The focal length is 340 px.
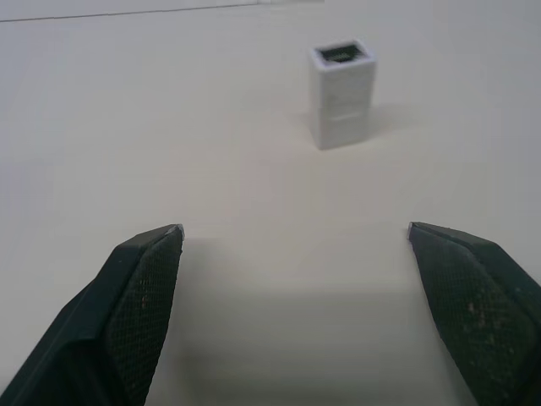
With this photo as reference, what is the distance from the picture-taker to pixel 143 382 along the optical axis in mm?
69

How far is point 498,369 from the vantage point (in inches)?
2.45

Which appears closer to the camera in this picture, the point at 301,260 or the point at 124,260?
the point at 124,260

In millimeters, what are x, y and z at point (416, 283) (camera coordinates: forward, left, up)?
(97, -43, -23)

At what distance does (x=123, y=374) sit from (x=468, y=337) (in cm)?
7.0

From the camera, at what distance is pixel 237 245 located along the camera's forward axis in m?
0.108

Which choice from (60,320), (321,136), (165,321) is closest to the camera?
(60,320)

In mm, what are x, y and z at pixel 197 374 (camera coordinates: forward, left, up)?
(86, 19, -44)

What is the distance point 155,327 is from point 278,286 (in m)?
0.037

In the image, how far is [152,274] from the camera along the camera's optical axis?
7.6 centimetres

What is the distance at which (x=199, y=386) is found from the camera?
8.4 cm

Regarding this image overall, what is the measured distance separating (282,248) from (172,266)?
0.116 feet

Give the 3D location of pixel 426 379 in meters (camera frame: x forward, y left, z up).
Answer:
(0.082, -0.039, -0.044)

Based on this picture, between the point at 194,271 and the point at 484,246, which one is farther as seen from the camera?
the point at 194,271

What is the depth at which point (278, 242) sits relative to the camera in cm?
10.8

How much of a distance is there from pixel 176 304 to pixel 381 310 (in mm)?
59

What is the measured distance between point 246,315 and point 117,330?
40 mm

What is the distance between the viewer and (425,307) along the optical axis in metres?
0.093

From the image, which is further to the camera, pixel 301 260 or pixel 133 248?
pixel 301 260

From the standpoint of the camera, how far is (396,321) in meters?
0.090

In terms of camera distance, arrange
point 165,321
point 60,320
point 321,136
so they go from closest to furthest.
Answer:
point 60,320
point 165,321
point 321,136

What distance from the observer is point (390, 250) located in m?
0.103
